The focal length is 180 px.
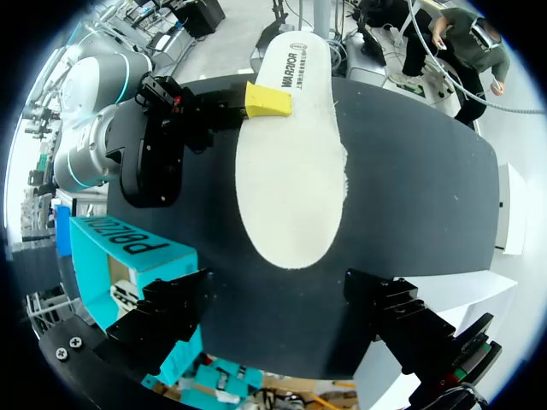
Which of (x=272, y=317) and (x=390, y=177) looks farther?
(x=272, y=317)

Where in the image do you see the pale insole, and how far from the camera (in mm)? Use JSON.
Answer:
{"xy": [291, 163], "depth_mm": 131}

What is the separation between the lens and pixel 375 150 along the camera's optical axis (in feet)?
0.91

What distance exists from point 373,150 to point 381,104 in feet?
0.36

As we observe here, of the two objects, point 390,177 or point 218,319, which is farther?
point 218,319

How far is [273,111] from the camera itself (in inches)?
4.95

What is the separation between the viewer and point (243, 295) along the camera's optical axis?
312 millimetres

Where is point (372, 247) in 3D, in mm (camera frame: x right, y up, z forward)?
(162, -64, 278)

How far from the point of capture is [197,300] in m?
0.07

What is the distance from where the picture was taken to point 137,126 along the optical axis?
10.3 cm

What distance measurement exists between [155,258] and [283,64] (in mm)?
309

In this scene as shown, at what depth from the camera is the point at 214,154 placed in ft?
1.05

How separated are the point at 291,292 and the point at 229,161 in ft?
0.86

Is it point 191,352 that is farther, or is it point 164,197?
point 191,352

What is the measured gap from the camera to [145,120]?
0.10 meters

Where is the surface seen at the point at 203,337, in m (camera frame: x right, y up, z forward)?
(-0.180, -0.309, 0.328)

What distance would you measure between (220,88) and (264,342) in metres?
0.56

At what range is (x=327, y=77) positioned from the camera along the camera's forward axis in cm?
12.7
